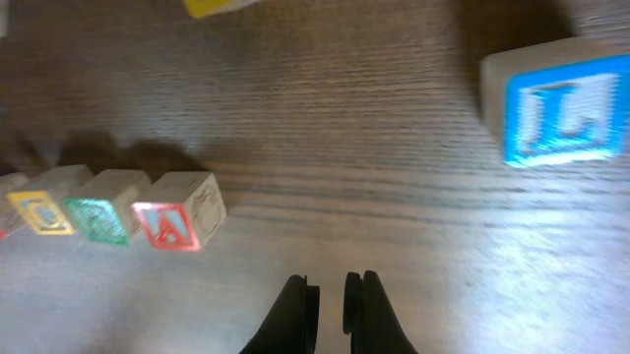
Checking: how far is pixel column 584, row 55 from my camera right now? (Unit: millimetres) 89 mm
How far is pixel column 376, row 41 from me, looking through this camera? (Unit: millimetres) 120 mm
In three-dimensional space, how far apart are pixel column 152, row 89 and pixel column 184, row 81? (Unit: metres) 0.019 m
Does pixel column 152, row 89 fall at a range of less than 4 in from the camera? nope
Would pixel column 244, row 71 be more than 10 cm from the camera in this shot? yep
